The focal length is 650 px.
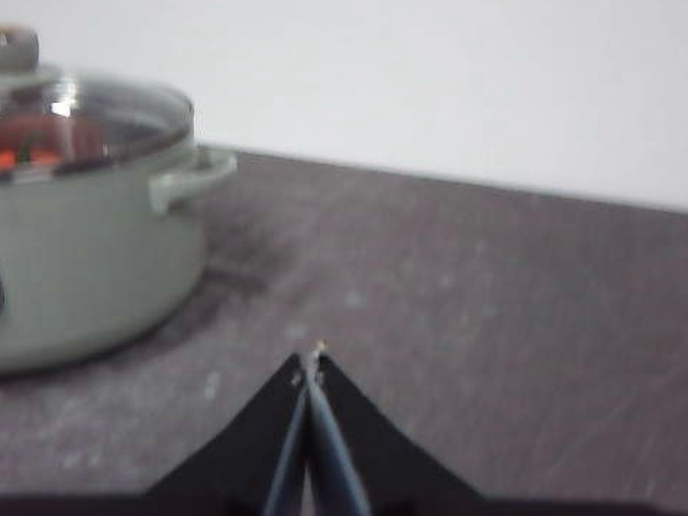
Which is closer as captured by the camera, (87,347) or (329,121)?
(87,347)

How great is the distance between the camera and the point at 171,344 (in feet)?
1.443

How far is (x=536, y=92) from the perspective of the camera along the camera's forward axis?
0.730 meters

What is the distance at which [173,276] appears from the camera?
1.387ft

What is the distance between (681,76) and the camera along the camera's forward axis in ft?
2.219

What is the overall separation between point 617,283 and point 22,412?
1.494 ft

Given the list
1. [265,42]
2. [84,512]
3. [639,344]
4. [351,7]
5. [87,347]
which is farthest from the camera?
[265,42]

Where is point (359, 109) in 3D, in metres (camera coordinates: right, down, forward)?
(0.020, -0.184, 0.807)

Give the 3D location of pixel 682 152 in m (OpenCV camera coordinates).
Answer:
(0.354, -0.111, 0.706)

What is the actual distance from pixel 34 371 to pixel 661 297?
467 millimetres

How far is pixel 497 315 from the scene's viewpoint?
499mm

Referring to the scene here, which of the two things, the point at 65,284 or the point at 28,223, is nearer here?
the point at 28,223

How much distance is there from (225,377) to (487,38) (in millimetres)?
502

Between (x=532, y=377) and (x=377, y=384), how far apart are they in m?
0.101

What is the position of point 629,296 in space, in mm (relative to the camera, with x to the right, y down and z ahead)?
(227, 30, 538)

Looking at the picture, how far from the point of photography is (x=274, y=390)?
0.365 feet

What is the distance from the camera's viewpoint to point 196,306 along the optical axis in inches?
19.18

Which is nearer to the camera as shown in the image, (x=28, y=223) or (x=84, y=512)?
(x=84, y=512)

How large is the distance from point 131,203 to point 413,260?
0.279 m

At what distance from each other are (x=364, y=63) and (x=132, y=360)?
0.495 metres

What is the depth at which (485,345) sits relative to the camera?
0.461 m

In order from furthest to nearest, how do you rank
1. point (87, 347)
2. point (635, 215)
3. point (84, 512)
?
point (635, 215), point (87, 347), point (84, 512)

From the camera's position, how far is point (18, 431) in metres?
0.353
